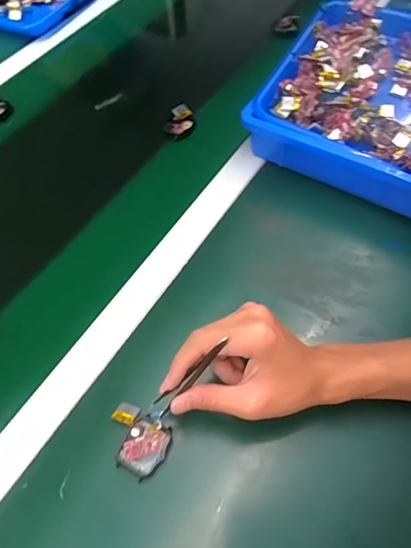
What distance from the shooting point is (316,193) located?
53.0 centimetres

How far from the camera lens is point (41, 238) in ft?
4.71

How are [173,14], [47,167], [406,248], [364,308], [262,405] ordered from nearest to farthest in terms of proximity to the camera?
[262,405] → [364,308] → [406,248] → [47,167] → [173,14]

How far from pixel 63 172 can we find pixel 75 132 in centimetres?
13.3

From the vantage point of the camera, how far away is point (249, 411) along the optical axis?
1.064 ft

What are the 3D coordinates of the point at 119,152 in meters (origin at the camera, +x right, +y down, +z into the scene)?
(-0.275, -0.391, 1.365)

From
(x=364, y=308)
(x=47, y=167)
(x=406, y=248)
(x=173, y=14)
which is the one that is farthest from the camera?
(x=173, y=14)

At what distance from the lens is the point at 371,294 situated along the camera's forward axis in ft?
1.46

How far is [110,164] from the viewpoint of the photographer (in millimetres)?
1389

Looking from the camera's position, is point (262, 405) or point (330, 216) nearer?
point (262, 405)

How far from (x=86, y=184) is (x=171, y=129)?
88.7 centimetres

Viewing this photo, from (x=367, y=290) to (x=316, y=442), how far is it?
6.39 inches

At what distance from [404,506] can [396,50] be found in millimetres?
529

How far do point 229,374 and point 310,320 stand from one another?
11.7 cm

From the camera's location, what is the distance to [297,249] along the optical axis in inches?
18.99

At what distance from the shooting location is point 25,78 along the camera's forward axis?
2.190 feet

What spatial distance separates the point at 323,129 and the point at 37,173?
1071 mm

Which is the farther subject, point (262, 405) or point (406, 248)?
point (406, 248)

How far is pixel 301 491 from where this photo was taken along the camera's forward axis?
0.38 m

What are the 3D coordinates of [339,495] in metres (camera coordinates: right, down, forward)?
(0.117, 0.193, 0.372)

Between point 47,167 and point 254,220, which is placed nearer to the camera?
point 254,220

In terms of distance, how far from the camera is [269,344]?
0.32 m

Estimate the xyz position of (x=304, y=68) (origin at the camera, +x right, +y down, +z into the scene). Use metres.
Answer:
(0.124, -0.257, 0.533)
